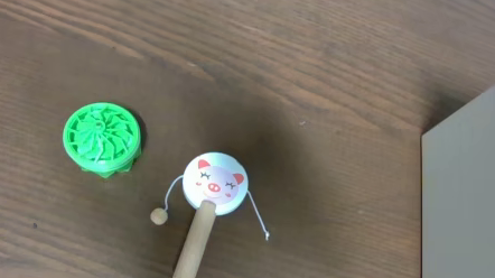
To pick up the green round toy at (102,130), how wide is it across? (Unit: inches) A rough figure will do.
2 inches

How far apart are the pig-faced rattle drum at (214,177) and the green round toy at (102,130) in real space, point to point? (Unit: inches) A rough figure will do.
3 inches

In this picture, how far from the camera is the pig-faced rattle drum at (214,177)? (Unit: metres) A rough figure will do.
0.28 metres

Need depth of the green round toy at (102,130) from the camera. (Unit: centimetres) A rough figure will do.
25 centimetres

